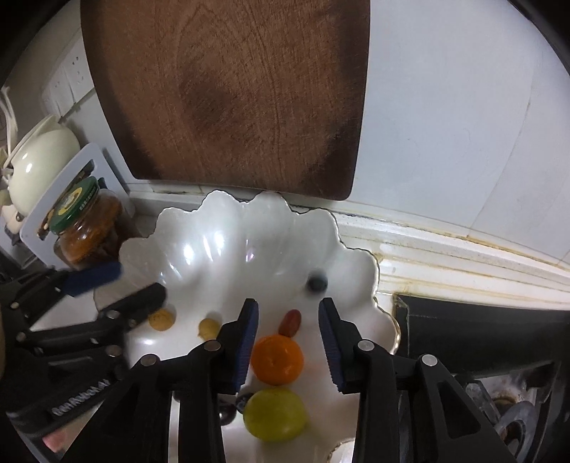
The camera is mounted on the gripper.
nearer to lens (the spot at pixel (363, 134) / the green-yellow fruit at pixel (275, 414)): the green-yellow fruit at pixel (275, 414)
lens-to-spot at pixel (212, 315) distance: 21.5 centimetres
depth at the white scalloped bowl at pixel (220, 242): 24.1 centimetres
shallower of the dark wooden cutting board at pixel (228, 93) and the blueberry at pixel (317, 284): the dark wooden cutting board
